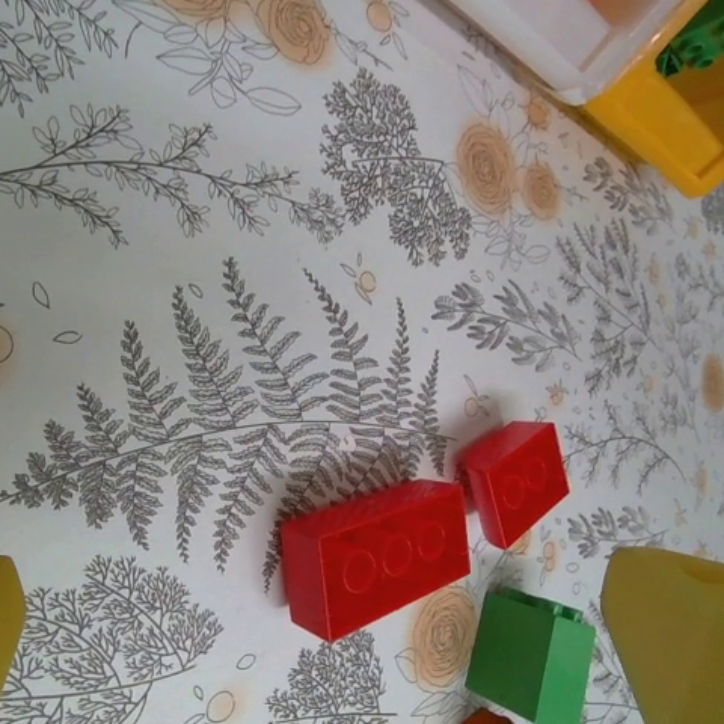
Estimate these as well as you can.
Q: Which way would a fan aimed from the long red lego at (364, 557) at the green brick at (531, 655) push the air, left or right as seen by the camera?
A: Right
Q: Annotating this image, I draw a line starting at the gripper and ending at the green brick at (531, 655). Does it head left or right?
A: Right
